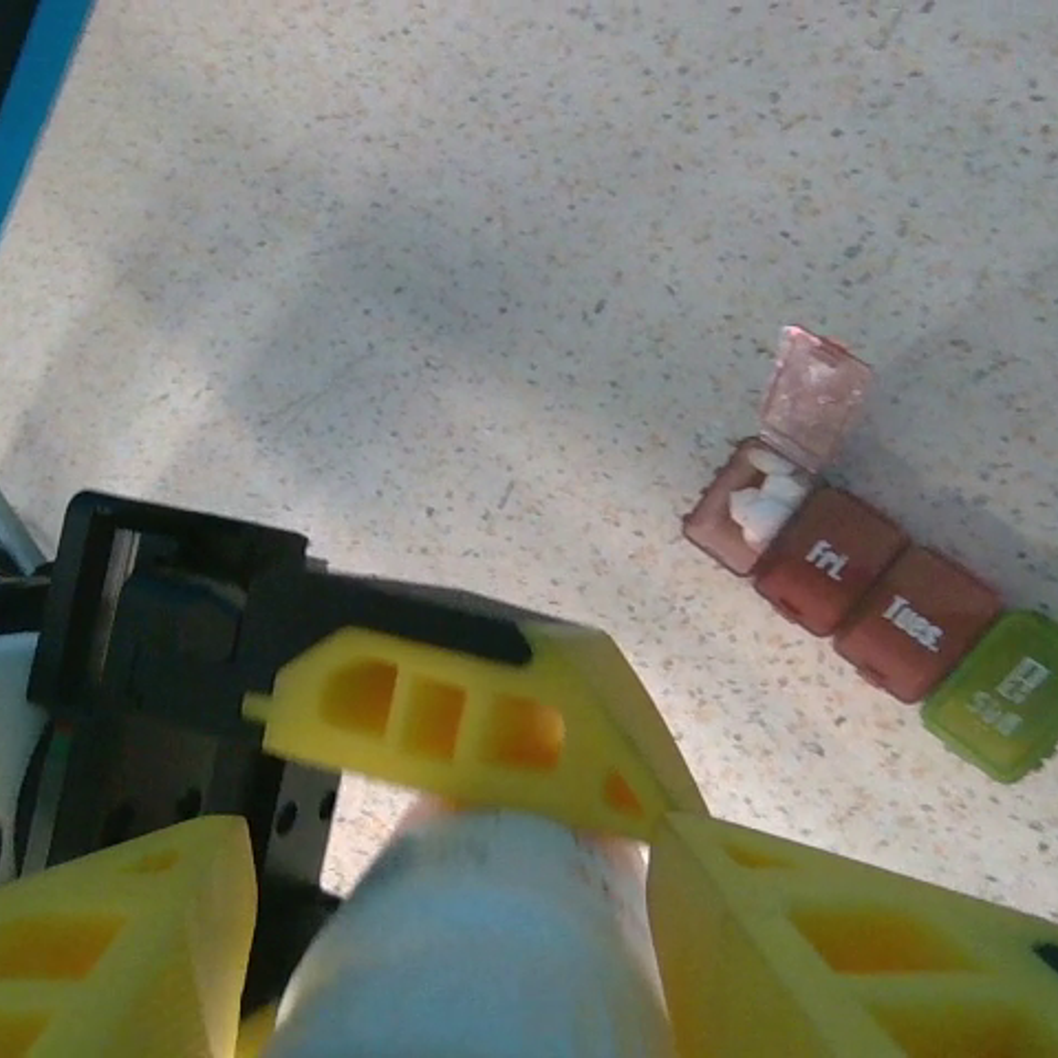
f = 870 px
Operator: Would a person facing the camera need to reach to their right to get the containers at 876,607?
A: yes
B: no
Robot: B
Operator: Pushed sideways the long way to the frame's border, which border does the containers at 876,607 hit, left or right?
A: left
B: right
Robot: A
